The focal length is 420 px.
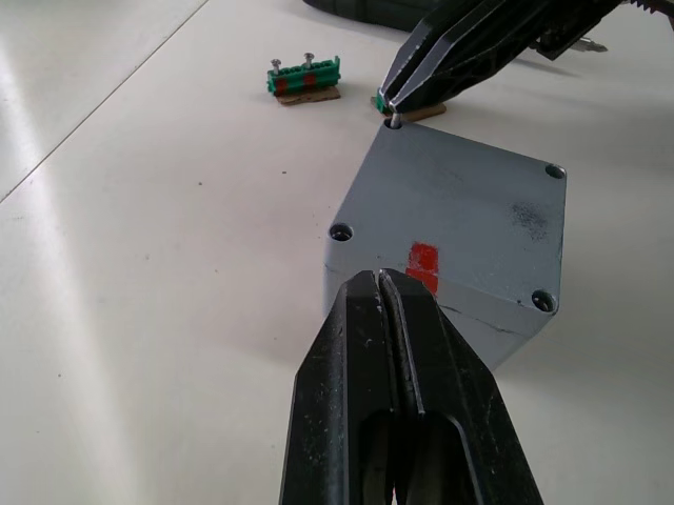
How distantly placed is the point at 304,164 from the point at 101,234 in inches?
4.44

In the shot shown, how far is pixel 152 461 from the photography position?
0.486ft

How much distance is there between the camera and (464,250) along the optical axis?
0.444 ft

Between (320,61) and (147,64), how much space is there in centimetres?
12.2

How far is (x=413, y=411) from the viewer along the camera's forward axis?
2.32 inches

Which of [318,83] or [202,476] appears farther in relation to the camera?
[318,83]

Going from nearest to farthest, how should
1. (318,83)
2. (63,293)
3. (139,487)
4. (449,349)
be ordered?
(449,349)
(139,487)
(63,293)
(318,83)

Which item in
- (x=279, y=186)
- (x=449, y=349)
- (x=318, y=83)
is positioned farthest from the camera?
(x=318, y=83)

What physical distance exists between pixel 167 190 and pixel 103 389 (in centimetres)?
10.7

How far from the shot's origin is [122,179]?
0.226 meters

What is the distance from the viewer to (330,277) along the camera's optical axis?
0.144 metres

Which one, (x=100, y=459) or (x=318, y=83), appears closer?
(x=100, y=459)

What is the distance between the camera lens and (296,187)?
8.99 inches

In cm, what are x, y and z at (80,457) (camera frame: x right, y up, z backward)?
(-9.4, -7.4, -14.8)

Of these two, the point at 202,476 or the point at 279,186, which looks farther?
the point at 279,186

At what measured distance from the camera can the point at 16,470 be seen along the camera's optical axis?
144 mm

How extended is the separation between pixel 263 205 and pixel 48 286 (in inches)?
4.20

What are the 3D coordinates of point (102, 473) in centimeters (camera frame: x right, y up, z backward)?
(-8.4, -7.9, -14.5)

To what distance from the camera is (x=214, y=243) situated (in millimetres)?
204

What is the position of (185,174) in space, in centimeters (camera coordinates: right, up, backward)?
(-8.5, 4.4, -23.0)

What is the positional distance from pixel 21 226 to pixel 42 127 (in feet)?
0.258

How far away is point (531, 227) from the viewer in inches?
5.64

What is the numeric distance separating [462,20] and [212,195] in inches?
5.72
